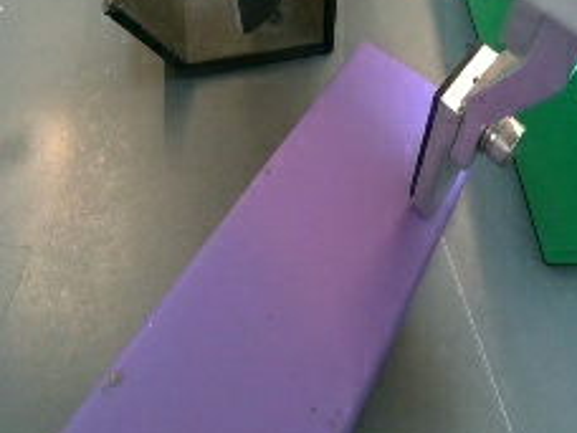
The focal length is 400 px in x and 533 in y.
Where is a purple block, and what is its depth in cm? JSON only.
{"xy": [256, 368], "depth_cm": 10.5}
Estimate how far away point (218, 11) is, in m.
0.216
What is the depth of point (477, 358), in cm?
14.3
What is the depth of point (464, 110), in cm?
11.1
